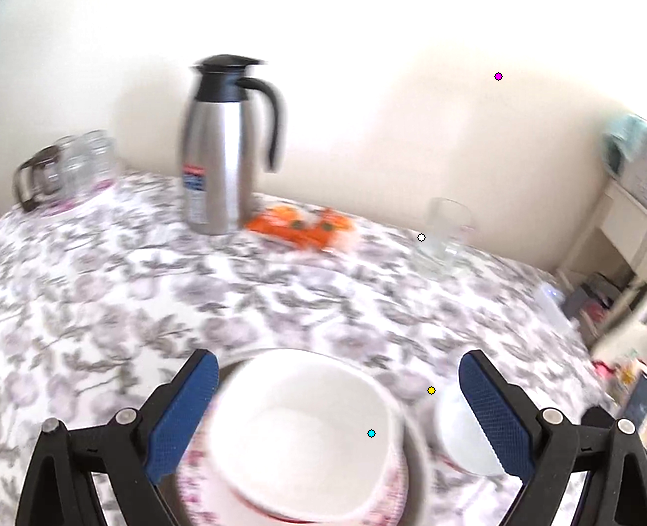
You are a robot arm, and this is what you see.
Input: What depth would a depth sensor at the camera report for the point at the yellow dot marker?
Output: Approximately 0.33 m
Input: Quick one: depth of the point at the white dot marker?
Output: Approximately 0.48 m
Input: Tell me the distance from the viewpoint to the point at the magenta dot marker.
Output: Approximately 0.40 m
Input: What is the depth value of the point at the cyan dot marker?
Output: Approximately 0.18 m
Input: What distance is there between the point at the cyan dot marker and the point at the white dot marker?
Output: Approximately 0.36 m
